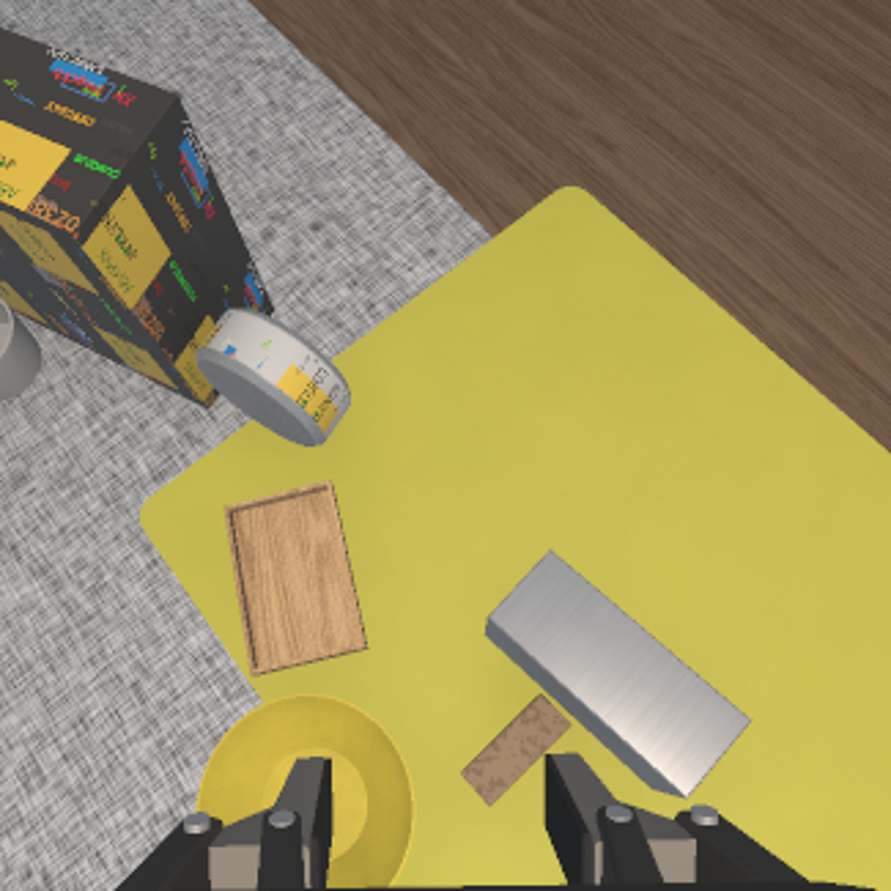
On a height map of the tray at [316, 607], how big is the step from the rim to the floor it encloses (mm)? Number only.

8

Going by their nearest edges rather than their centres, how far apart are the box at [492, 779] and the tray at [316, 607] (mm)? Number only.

78

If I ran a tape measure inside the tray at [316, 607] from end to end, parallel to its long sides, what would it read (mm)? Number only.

91

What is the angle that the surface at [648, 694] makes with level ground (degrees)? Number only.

0

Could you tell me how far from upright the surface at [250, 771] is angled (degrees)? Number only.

47

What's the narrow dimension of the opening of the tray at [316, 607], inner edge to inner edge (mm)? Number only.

58

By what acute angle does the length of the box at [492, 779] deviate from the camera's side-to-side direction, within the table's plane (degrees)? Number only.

44

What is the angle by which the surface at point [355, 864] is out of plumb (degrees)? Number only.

48

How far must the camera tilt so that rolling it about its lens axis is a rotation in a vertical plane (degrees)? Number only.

68

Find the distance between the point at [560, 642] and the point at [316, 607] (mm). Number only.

140

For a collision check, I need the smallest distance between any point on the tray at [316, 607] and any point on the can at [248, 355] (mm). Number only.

20

